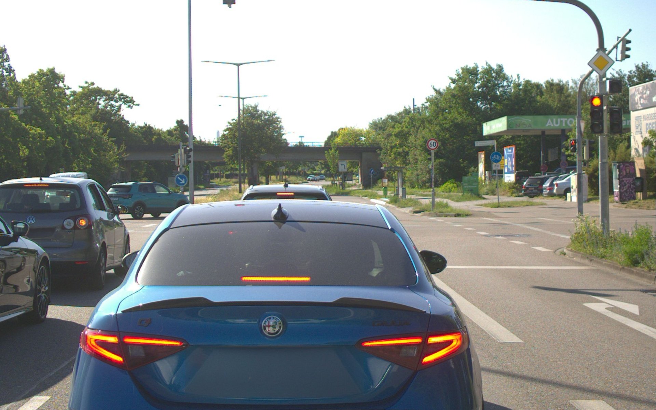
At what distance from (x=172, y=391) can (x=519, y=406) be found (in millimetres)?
4055

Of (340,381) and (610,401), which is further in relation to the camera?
(610,401)

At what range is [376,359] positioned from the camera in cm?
457

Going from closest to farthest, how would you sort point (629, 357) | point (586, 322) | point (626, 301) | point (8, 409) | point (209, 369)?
point (209, 369) < point (8, 409) < point (629, 357) < point (586, 322) < point (626, 301)

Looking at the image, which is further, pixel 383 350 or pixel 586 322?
pixel 586 322

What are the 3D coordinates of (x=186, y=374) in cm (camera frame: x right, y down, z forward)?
(-55, 69, 466)

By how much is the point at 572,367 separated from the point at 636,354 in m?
1.18

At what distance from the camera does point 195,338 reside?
4.58 metres

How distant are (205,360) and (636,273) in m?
16.1

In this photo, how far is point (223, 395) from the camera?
4590 millimetres

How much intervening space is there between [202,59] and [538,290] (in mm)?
46569

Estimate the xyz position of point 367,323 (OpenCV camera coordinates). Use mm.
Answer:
(164, 478, 4579)

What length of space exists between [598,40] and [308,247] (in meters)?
21.0

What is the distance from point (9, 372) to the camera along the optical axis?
9304 mm

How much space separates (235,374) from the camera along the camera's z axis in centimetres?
464

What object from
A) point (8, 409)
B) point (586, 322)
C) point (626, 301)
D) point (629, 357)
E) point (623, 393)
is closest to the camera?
point (8, 409)

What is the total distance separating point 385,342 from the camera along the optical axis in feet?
15.1

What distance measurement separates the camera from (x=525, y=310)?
14324mm

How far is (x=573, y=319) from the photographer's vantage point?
13.4 m

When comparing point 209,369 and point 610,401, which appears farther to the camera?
point 610,401

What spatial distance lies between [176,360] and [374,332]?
778 mm

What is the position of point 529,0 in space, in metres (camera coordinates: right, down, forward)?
(4.29, -4.20, 24.66)

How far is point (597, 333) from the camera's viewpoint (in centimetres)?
1219
